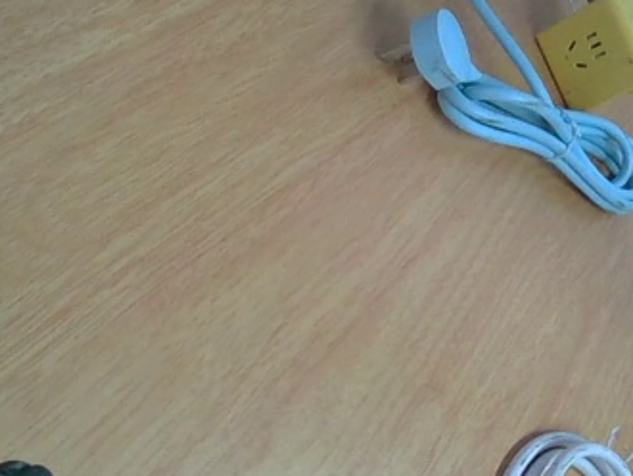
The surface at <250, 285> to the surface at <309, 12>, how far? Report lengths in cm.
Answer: 14.0 centimetres
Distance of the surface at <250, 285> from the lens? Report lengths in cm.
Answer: 29.2 centimetres
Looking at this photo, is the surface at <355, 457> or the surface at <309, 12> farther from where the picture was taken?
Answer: the surface at <309, 12>
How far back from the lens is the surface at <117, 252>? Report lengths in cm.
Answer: 26.5 centimetres
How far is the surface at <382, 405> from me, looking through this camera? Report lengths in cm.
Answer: 31.3 centimetres
